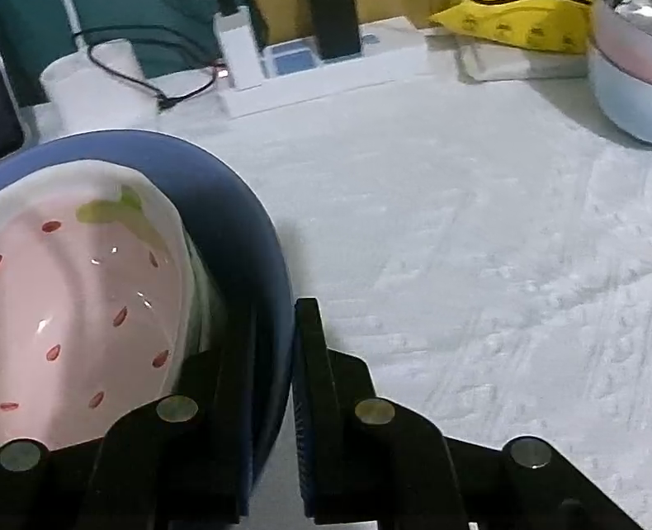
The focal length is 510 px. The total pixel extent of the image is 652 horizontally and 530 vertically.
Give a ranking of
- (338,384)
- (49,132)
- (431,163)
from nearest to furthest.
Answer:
(338,384)
(431,163)
(49,132)

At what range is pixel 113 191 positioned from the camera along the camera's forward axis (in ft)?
0.478

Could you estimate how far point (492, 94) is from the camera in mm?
380

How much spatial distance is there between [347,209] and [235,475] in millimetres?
265

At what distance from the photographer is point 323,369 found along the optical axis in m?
0.097

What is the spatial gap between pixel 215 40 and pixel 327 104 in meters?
0.147

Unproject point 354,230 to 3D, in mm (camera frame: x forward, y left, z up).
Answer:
(316, -18, 21)

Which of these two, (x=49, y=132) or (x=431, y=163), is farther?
(x=49, y=132)

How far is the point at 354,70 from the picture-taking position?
40.1cm

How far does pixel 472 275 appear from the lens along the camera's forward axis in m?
0.281

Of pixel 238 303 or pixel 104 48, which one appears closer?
pixel 238 303

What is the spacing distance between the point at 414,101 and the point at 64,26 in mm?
329

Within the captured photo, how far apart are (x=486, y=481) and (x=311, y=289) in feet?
0.729

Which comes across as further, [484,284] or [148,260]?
[484,284]

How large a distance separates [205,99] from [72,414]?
0.346 metres

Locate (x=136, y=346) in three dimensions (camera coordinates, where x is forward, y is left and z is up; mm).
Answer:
(163, 63, -29)

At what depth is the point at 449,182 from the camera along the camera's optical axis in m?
0.328

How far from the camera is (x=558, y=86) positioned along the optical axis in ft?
1.223

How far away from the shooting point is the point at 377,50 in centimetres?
40.0

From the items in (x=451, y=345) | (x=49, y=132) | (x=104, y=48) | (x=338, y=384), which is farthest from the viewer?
(x=49, y=132)

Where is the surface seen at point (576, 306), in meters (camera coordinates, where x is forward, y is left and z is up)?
(0.255, -0.137, -0.027)

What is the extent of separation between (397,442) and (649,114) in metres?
0.306

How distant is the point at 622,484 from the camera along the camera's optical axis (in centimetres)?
19.1
